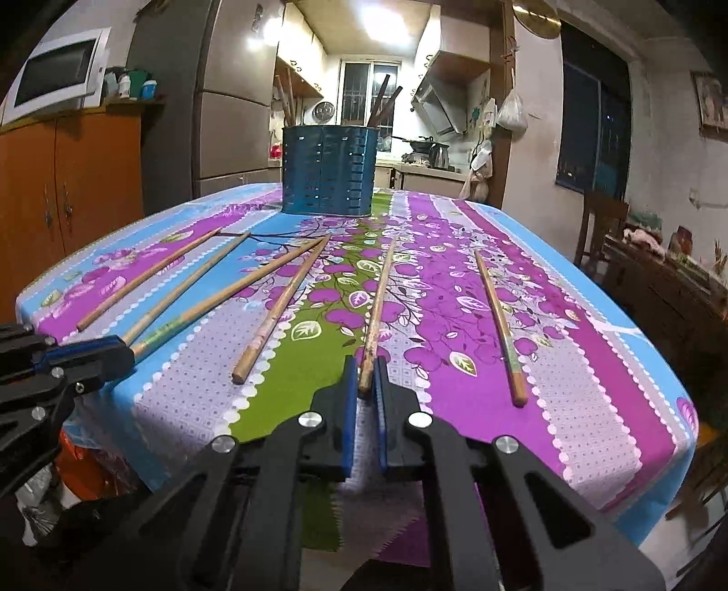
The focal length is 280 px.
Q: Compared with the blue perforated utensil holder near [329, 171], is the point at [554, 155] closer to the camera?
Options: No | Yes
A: No
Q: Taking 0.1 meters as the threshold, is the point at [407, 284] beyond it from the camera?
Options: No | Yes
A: Yes
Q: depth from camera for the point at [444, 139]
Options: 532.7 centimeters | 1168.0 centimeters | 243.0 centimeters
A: 243.0 centimeters
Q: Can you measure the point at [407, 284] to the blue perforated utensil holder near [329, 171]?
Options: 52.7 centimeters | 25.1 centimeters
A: 25.1 centimeters
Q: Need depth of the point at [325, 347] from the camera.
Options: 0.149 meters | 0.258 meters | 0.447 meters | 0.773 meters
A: 0.149 meters
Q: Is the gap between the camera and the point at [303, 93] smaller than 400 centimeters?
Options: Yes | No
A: Yes
